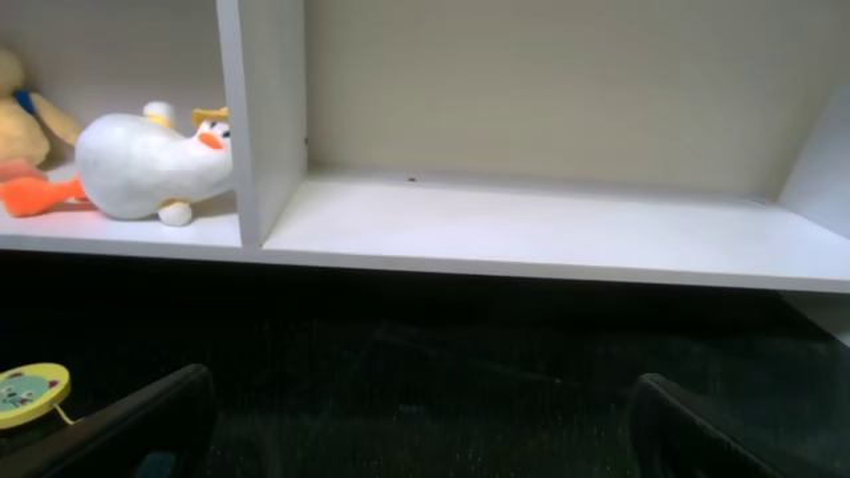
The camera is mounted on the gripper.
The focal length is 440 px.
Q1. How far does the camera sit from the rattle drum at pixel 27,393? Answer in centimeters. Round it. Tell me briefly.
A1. Maybe 30 centimetres.

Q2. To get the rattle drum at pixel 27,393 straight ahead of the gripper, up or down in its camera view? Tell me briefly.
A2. Down, in its own frame.

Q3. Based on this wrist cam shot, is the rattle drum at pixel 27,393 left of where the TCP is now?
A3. Yes.

